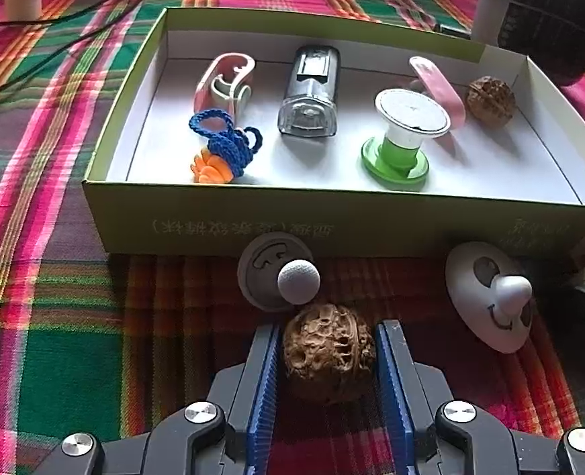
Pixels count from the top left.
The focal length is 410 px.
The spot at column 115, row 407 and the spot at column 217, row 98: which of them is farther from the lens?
the spot at column 217, row 98
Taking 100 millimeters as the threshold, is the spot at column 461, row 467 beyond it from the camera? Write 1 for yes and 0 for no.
0
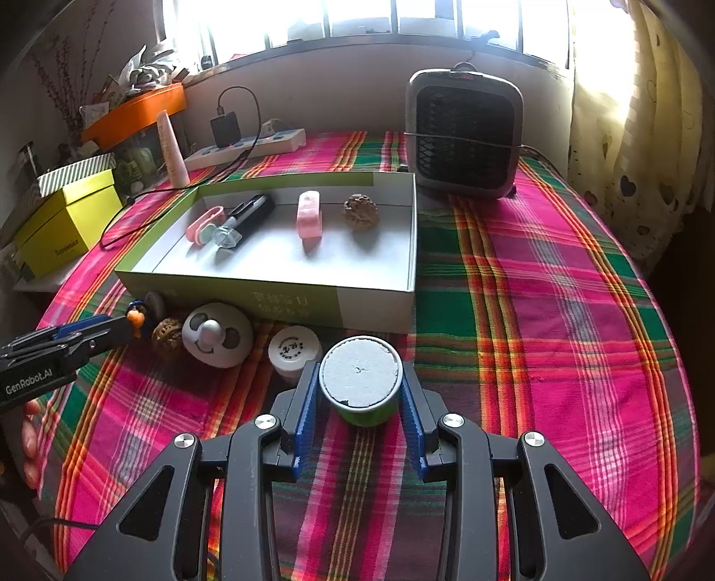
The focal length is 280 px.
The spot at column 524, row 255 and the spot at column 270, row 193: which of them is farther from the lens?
the spot at column 270, row 193
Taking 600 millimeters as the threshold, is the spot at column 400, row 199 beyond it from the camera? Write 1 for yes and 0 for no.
0
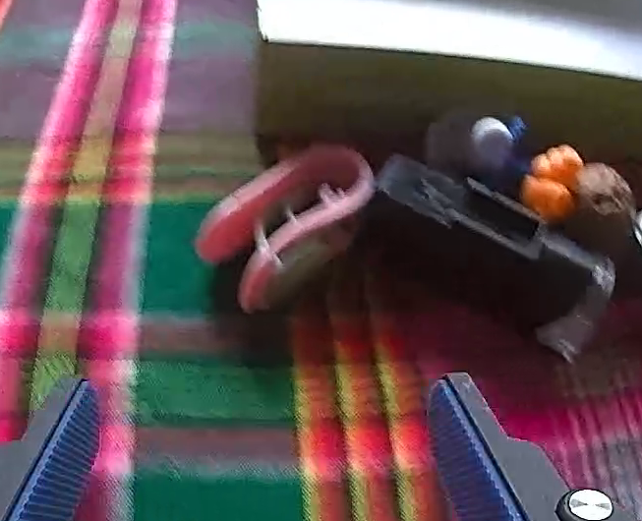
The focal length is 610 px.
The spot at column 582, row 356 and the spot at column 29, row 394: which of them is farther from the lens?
the spot at column 582, row 356
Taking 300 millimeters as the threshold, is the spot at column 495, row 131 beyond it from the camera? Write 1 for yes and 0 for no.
0
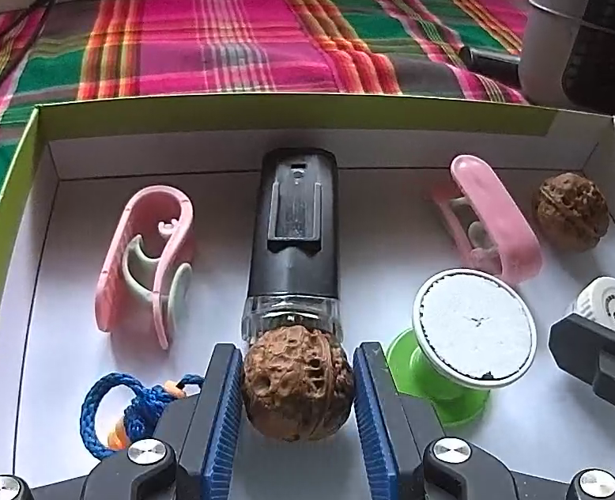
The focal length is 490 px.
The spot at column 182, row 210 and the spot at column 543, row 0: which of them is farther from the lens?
the spot at column 543, row 0
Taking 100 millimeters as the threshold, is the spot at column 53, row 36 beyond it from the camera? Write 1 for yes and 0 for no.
1
